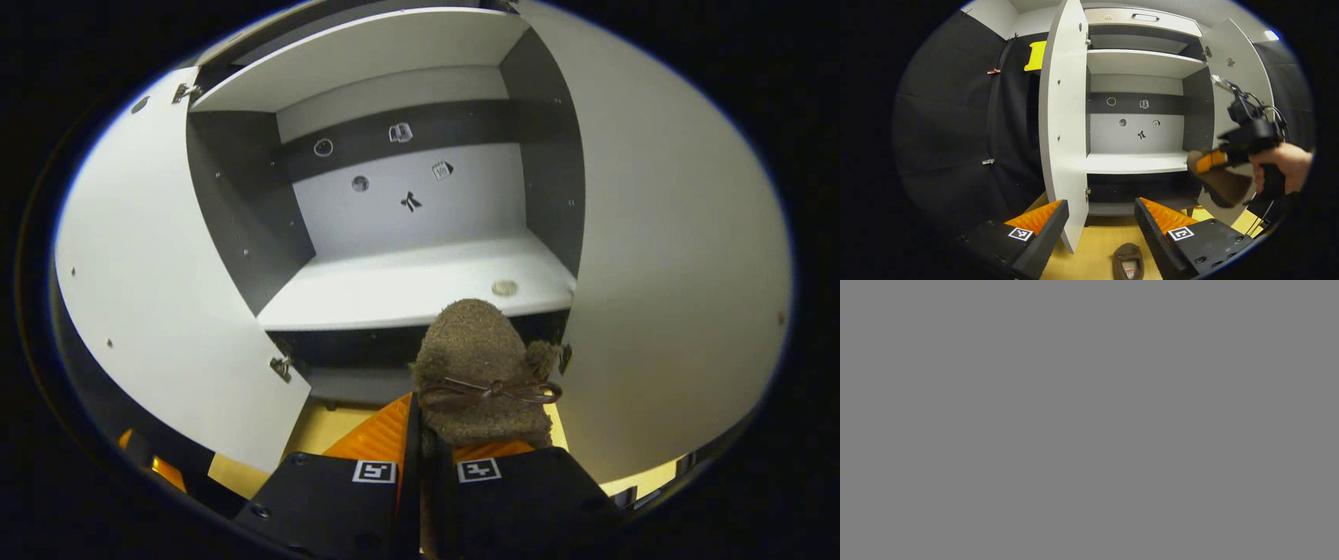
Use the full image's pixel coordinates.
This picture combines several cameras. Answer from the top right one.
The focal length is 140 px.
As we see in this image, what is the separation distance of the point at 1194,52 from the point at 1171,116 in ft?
1.311

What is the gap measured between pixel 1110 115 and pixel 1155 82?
1.047 feet

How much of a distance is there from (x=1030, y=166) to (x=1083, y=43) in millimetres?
934

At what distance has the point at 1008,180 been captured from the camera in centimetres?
90.6

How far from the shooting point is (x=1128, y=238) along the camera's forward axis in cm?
41.1

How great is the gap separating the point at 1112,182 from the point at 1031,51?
4.067ft

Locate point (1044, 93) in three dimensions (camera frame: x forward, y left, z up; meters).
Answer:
(0.179, 0.063, 0.073)

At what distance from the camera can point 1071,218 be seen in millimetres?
274

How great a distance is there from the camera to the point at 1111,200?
533 millimetres

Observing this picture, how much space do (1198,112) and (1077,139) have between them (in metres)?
0.530

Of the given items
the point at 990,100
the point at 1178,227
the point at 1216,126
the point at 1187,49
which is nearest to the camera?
the point at 1178,227

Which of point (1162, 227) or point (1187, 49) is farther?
point (1187, 49)

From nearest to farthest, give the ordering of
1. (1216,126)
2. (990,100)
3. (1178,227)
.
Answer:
(1178,227) < (1216,126) < (990,100)

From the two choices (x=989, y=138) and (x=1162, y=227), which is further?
(x=989, y=138)

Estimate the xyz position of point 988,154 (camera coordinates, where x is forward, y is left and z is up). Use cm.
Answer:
(81.5, 71.6, -12.0)

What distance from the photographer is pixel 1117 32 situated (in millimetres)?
436

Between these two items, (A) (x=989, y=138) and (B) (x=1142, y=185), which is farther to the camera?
(A) (x=989, y=138)

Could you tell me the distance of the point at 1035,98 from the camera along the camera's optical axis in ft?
3.070

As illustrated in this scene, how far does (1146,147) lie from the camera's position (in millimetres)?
688

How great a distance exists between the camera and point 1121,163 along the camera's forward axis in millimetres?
503

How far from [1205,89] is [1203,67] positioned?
0.363 feet

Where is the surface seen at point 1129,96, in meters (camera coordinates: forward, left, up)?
(0.662, -0.200, 0.250)

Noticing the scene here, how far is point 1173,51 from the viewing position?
0.522 m
